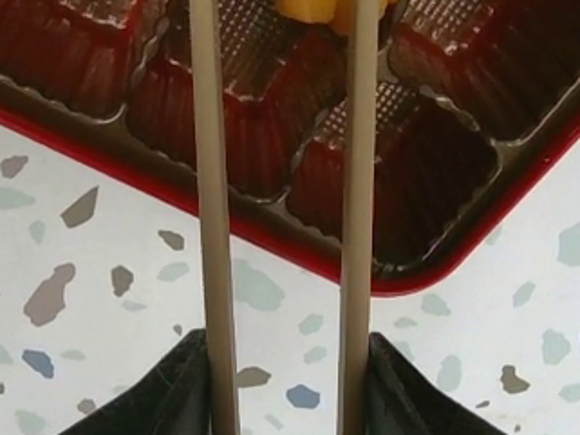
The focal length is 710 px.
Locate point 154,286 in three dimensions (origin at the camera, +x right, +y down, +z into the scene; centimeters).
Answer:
(-4.8, 2.4, 25.1)

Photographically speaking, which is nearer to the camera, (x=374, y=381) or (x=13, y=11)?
(x=374, y=381)

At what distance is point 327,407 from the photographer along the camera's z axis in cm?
29.3

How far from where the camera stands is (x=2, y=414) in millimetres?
280

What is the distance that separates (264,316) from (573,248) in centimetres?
11.6

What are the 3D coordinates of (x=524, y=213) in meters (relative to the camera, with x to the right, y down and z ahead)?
(0.082, -0.001, 0.247)

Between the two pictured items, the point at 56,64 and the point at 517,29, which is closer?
the point at 56,64

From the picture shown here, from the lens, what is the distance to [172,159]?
0.168 metres

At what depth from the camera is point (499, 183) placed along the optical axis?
0.176 metres

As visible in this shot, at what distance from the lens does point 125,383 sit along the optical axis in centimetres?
27.6

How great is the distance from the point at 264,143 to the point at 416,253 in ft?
0.163

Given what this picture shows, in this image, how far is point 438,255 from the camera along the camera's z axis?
0.186 metres

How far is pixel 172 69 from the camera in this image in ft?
0.548

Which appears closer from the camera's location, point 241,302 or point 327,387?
point 241,302

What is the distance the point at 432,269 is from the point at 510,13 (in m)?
0.074

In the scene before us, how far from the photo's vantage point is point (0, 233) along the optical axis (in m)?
0.233

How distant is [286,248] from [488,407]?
0.168m

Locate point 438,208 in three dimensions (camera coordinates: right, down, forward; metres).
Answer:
(0.039, -0.002, 0.188)

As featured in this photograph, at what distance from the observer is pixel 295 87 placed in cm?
19.3

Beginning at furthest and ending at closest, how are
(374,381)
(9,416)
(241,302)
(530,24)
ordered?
1. (9,416)
2. (241,302)
3. (530,24)
4. (374,381)

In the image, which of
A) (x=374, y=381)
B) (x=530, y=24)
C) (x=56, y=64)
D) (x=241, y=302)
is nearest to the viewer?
(x=374, y=381)

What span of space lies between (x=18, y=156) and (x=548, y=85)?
153mm

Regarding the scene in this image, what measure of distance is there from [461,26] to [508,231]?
0.265ft
